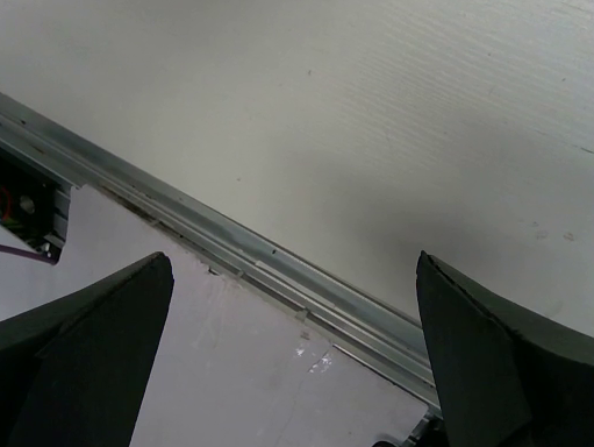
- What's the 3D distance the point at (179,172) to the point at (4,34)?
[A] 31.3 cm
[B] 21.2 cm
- B
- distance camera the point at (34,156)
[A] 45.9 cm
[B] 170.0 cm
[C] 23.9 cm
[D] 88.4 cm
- A
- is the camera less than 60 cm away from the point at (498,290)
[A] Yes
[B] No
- A
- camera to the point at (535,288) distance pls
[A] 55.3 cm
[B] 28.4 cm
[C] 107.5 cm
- B
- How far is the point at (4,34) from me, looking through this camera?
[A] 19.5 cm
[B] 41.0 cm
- B
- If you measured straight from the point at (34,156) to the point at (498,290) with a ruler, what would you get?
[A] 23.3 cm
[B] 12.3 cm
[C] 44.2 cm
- C
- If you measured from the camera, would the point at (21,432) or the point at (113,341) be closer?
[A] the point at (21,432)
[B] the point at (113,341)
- A
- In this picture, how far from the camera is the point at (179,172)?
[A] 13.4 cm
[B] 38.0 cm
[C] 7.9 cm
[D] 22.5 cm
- B
